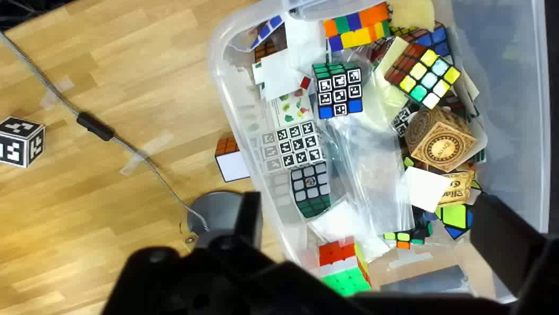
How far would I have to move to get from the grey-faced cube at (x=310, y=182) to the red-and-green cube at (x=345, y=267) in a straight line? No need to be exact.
5 inches
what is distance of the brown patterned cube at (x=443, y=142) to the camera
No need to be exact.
19 inches
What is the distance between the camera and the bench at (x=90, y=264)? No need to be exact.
33 inches
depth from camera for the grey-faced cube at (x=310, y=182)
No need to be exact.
21 inches
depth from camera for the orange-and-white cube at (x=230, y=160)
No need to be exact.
26 inches
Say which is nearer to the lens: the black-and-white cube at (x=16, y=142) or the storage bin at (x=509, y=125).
the storage bin
